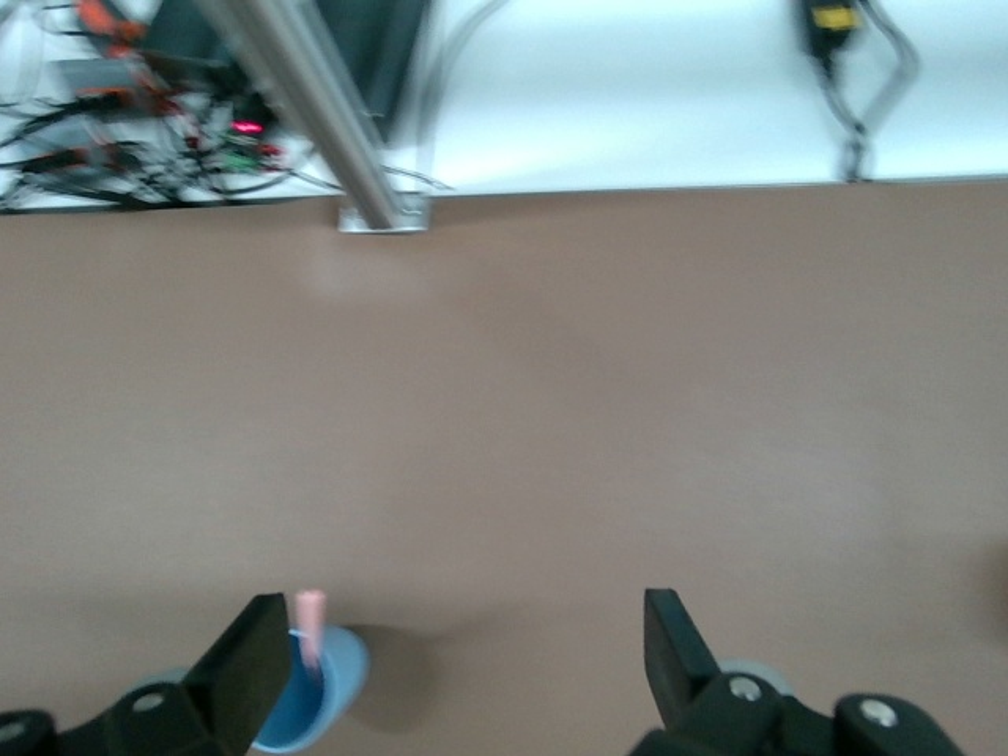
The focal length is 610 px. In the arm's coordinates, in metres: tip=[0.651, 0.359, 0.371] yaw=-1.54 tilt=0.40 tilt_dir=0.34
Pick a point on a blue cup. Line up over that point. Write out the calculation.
Blue cup: at (312, 700)
Going straight down, the gripper lands at: (549, 564)
Error right in the image ≈ -0.169 m
Error up in the image ≈ -0.090 m
Image right, in the arm's axes = (cos(yaw), sin(yaw)) = (cos(-1.54), sin(-1.54)) = (0.031, -1.000)
Image up, in the arm's axes = (-sin(yaw), cos(yaw)) = (1.000, 0.031)
Move = error right * image right + error up * image up = -0.169 * (0.031, -1.000) + (-0.090) * (1.000, 0.031) = (-0.095, 0.166) m
New position = tip + move = (0.651, 0.359) + (-0.095, 0.166) = (0.556, 0.525) m
Distance to move = sqrt((-0.095)^2 + 0.166^2) = 0.191 m
Lined up before moving (within 0.02 m)? 0.191 >= 0.02, so no
